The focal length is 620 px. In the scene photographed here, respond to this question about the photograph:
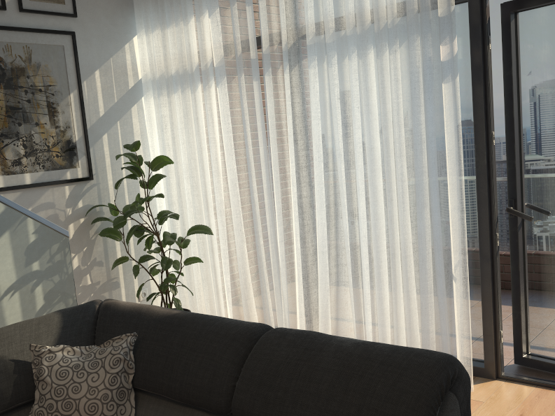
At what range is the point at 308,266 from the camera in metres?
3.75

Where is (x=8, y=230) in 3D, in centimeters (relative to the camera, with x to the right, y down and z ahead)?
(-113, 9, 255)

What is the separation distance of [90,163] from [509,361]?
292cm

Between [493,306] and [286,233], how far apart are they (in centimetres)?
126

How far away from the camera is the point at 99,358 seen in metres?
2.19

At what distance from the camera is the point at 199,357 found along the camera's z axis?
6.83 feet

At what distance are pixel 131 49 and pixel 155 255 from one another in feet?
4.99

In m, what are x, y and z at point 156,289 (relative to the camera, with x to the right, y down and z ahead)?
(-0.92, 0.62, 4.66)

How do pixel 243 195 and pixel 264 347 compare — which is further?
pixel 243 195

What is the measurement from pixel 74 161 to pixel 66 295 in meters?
1.55

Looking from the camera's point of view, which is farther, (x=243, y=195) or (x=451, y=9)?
(x=243, y=195)

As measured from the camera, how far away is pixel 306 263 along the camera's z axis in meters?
3.75

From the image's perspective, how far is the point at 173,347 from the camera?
7.14ft

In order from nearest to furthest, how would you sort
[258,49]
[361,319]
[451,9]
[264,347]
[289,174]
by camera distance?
[264,347] < [451,9] < [361,319] < [289,174] < [258,49]

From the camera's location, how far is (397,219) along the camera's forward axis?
11.2 feet

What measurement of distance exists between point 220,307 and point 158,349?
6.85 feet

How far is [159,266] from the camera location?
4679mm

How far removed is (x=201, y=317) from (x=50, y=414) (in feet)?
2.03

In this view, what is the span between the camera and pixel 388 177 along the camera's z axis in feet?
10.9

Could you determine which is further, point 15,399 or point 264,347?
point 15,399

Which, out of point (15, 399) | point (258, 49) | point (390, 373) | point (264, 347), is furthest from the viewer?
point (258, 49)

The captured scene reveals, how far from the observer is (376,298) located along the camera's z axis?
3.49 m

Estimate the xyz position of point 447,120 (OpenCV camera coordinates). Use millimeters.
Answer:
(829, -426, 3087)
